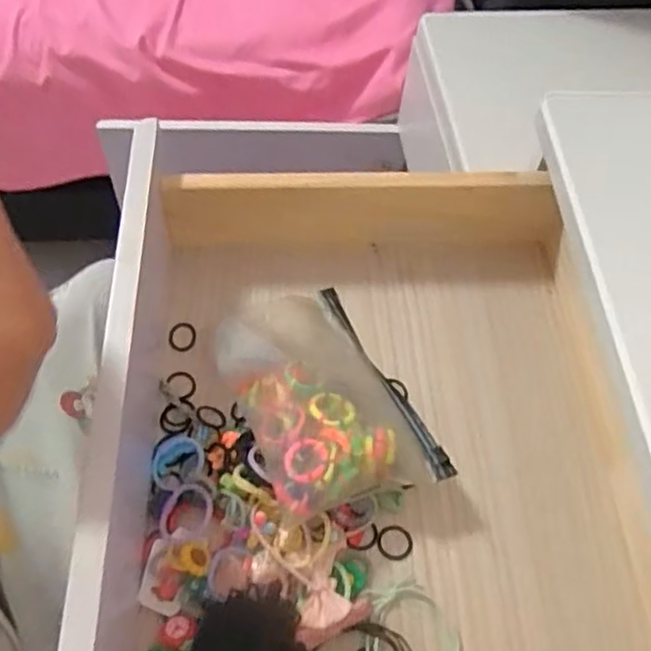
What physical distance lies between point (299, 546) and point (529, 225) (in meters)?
0.28

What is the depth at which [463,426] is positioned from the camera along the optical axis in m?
0.44

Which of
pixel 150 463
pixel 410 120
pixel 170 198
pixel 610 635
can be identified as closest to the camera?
pixel 610 635

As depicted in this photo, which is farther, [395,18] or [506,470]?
[395,18]

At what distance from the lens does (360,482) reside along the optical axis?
379mm

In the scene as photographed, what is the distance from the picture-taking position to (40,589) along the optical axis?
0.48 metres

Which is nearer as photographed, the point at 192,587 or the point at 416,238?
the point at 192,587

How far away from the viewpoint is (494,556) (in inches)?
15.63

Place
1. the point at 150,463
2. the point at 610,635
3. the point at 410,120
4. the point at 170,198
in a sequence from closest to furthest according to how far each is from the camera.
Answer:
the point at 610,635 → the point at 150,463 → the point at 170,198 → the point at 410,120

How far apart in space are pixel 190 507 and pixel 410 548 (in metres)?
0.13

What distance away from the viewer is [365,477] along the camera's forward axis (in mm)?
380

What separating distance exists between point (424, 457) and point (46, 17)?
80.6cm

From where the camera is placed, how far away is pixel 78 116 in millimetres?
885

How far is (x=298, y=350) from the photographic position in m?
0.43

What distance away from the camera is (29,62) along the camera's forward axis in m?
0.87

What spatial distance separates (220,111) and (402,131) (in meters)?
0.24

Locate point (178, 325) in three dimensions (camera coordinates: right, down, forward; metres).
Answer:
(-0.104, 0.000, 0.472)

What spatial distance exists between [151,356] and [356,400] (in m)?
0.15

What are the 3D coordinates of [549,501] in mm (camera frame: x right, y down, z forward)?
(137, 107, 408)

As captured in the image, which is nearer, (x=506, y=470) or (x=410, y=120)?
(x=506, y=470)

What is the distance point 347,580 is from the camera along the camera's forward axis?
372mm

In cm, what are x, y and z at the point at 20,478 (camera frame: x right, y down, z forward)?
(-24.8, 12.4, 54.4)

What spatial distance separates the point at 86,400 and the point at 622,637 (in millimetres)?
458
